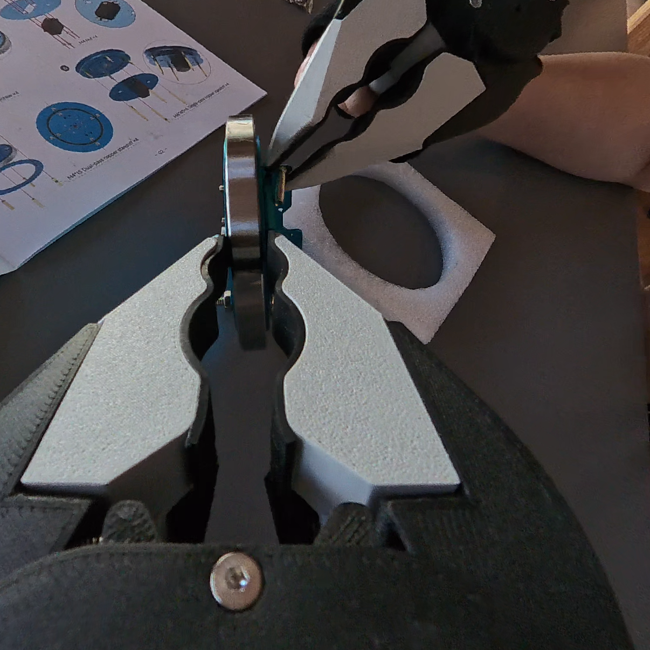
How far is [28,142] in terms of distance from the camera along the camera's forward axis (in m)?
0.193

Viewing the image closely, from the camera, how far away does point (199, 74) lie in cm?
27.0

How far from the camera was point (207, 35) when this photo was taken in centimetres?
29.2

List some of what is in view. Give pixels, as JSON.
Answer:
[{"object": "metal ring", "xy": [241, 175]}]

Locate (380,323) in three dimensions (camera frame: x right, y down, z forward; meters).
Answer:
(0.011, -0.001, 0.099)

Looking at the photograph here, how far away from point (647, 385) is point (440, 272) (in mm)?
167

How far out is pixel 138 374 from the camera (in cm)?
7.9

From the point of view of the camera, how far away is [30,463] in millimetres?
63

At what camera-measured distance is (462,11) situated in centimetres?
18.6

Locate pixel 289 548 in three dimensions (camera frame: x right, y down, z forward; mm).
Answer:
(-5, 27, 56)

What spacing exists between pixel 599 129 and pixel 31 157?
16.15 inches

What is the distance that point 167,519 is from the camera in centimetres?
16.2

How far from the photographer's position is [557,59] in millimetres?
339
